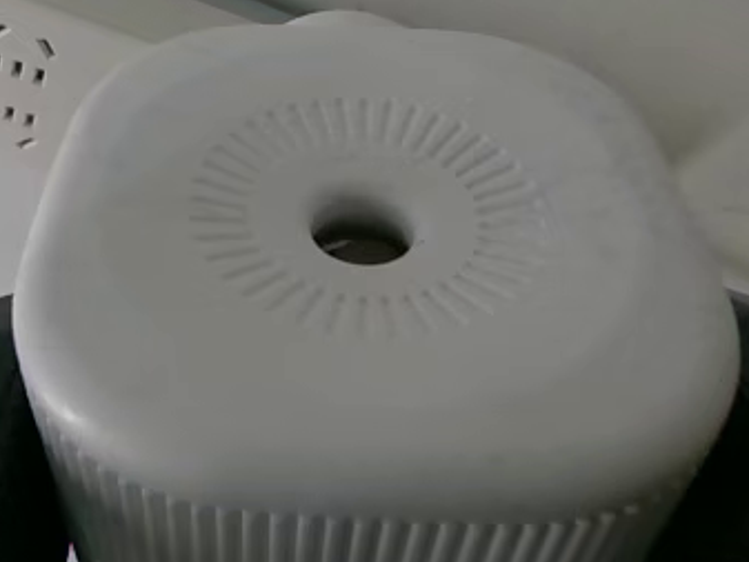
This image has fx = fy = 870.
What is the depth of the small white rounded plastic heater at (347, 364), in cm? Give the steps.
Actual size ≈ 5.3 cm
Opposite edges: (21, 364), (736, 364)
Size in the image = 736 - 21 = 715 px
Distance = focal length * actual size / size in the image = 870 * 5.3 / 715 = 6.4 cm
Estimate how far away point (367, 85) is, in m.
0.08
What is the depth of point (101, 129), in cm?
7.8
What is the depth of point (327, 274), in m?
0.07
